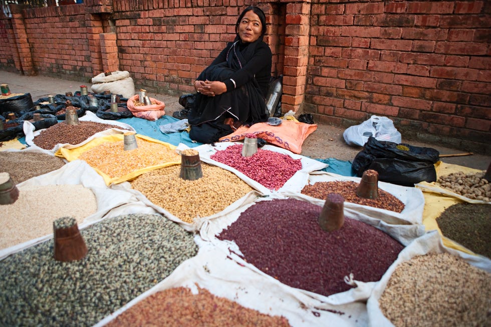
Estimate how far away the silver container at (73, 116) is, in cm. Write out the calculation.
Endpoints: (72, 108), (72, 125)
Actual size: about 19.9 cm
Size in the image = 125 - 108 = 17 px
Focal length: about 320 px
Distance from the camera = focal length * actual size / size in the image = 320 * 19.9 / 17 = 374.6 cm
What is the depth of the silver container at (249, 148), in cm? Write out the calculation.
Endpoints: (249, 137), (249, 156)
Actual size: about 18.9 cm
Size in the image = 156 - 137 = 19 px
Distance from the camera = focal length * actual size / size in the image = 320 * 18.9 / 19 = 318.3 cm
